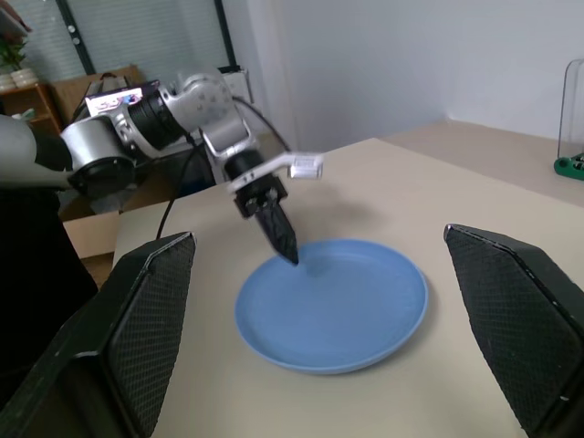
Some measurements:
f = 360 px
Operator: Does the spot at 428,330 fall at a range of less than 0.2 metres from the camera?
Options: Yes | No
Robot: No
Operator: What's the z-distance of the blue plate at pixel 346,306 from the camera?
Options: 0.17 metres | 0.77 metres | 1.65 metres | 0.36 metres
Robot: 0.36 metres
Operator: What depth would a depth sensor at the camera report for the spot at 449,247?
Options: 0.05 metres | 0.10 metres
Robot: 0.10 metres
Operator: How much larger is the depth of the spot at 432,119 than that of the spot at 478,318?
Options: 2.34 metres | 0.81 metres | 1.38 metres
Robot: 0.81 metres
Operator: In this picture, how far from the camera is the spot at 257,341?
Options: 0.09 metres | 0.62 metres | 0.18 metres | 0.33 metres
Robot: 0.33 metres
